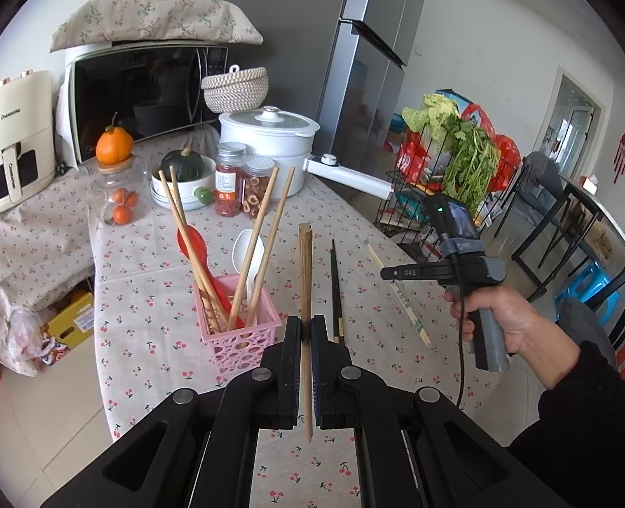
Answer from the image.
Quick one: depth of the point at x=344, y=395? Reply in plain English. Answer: The point at x=344, y=395 sits about 73 mm away.
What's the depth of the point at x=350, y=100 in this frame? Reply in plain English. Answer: Estimated at 703 mm.
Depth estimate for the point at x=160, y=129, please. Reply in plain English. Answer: Close to 523 mm.
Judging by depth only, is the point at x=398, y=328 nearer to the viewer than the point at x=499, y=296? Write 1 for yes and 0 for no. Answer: 0
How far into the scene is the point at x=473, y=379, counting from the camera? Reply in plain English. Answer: Maybe 308 mm.
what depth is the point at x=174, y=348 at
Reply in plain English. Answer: Maybe 278 mm.
